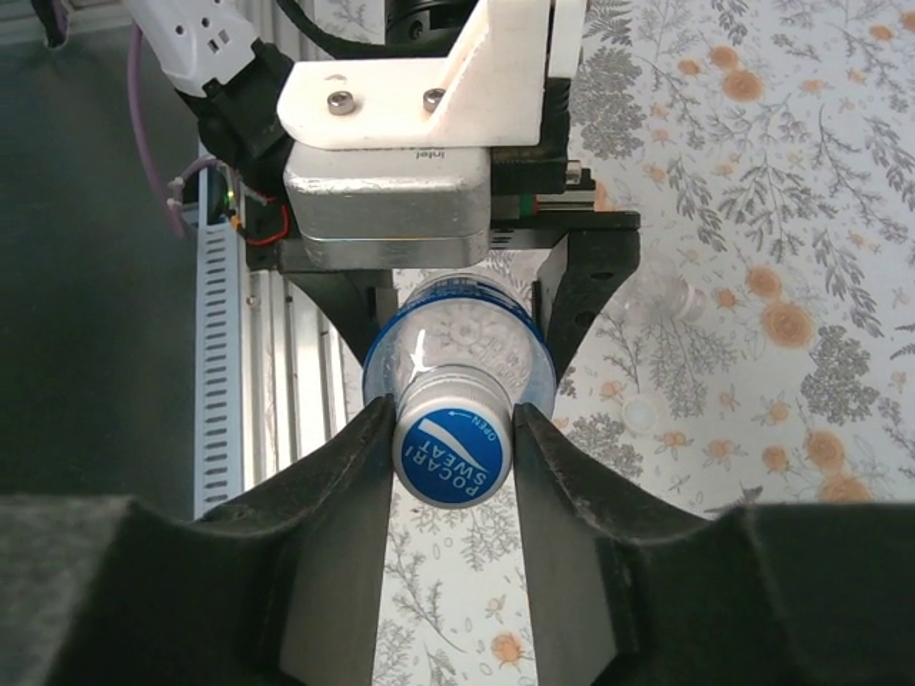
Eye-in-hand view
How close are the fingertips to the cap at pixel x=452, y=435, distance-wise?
The cap at pixel x=452, y=435 is 1.4 cm away.
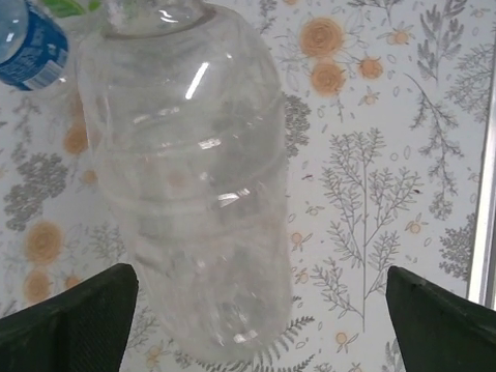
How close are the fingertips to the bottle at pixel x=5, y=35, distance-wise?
The bottle at pixel x=5, y=35 is 27.2 cm away.
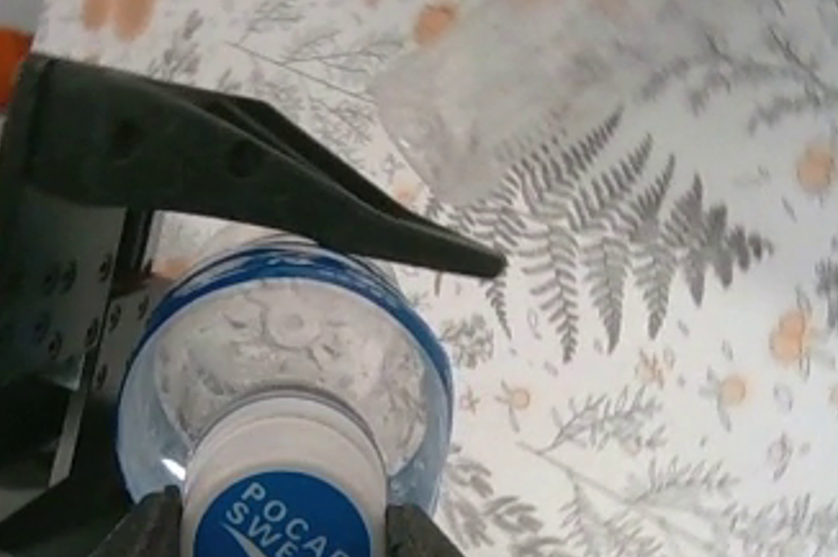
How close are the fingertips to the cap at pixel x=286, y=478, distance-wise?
The cap at pixel x=286, y=478 is 1.4 cm away.
